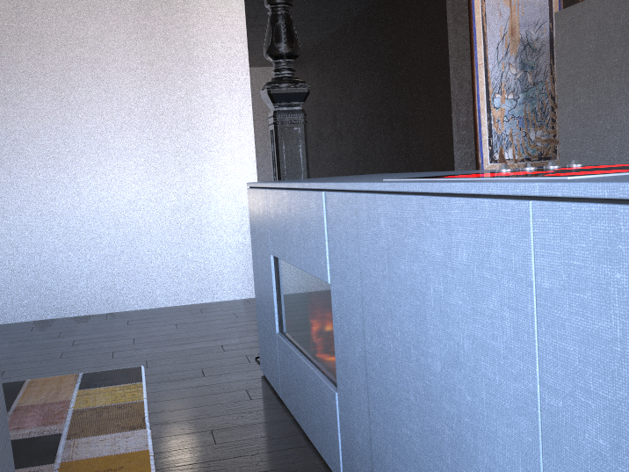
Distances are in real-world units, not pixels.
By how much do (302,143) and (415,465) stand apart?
2.29 meters

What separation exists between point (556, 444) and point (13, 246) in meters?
4.80

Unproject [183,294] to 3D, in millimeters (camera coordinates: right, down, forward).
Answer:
(-915, 411, 5464)

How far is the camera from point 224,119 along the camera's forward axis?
545 centimetres

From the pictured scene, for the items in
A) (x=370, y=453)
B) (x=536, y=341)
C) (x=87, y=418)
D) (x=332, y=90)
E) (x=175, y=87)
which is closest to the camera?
(x=536, y=341)

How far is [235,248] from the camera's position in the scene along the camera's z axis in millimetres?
5527

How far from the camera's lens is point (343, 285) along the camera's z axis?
6.38ft

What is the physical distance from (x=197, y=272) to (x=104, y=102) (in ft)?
4.29

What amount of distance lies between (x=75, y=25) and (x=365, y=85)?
3.40m

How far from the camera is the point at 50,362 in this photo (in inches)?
156

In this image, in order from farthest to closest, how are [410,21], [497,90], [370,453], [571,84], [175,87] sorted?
[410,21]
[497,90]
[175,87]
[571,84]
[370,453]

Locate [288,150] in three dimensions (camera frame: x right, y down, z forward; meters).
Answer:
(-0.12, -0.39, 3.60)

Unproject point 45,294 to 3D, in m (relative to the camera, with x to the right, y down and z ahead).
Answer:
(-1.79, 0.39, 5.25)

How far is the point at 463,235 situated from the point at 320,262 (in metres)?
0.98

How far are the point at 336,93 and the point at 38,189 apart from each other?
4476mm

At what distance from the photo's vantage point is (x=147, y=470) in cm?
236

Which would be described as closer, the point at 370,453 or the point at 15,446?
the point at 370,453

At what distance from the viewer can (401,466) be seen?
5.24 feet

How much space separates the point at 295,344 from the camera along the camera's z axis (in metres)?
2.70

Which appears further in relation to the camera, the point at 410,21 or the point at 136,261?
the point at 410,21

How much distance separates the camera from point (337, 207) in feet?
6.34

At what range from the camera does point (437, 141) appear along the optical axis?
6144mm
